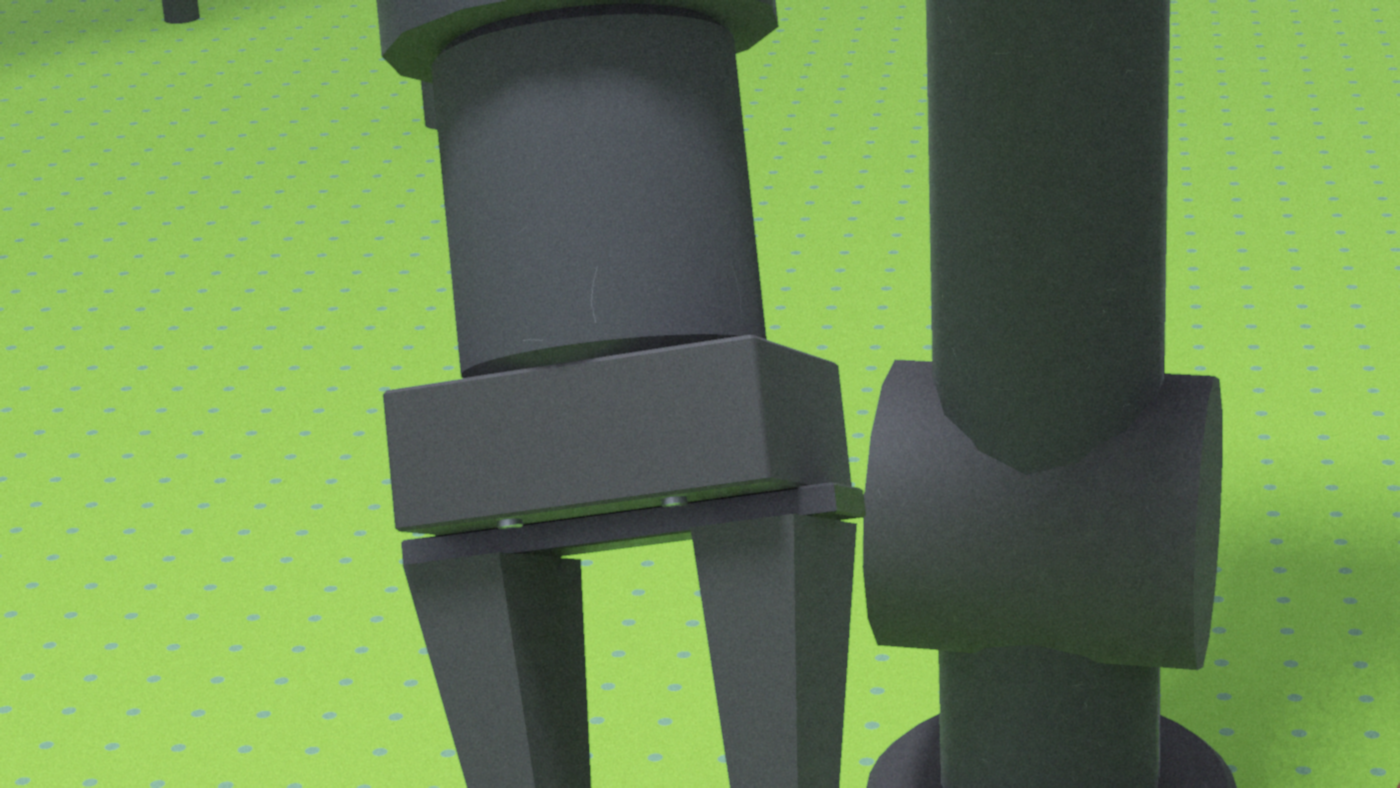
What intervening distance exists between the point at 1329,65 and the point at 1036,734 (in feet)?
3.480

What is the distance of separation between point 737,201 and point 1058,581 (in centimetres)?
44.1

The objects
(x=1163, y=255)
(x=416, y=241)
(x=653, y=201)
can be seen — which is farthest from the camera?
(x=416, y=241)

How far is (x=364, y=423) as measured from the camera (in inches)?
58.98

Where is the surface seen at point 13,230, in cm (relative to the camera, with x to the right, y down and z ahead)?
(-43.4, -10.3, 180.7)

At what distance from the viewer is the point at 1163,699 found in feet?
3.905

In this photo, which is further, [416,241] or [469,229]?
[416,241]

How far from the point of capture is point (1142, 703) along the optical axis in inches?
40.51

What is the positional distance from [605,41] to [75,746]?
2.396 ft

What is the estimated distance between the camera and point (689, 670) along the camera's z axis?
1.235 metres

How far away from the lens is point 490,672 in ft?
1.828

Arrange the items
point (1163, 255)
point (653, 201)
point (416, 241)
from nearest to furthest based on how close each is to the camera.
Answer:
1. point (653, 201)
2. point (1163, 255)
3. point (416, 241)

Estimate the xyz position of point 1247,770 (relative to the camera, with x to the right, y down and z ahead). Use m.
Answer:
(0.217, 0.149, 1.135)

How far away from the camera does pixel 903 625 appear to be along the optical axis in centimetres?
100.8

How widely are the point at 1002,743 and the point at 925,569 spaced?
8.0 cm

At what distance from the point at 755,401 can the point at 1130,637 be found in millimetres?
478

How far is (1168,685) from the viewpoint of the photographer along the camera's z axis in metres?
1.201

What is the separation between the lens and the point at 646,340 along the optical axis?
545 mm

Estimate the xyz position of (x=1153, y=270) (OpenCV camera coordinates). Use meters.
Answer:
(0.154, -0.042, 0.969)

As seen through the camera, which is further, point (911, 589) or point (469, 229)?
point (911, 589)

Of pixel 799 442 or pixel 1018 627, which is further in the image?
pixel 1018 627

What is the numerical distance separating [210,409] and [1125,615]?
26.99 inches

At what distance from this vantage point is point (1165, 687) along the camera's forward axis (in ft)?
3.935
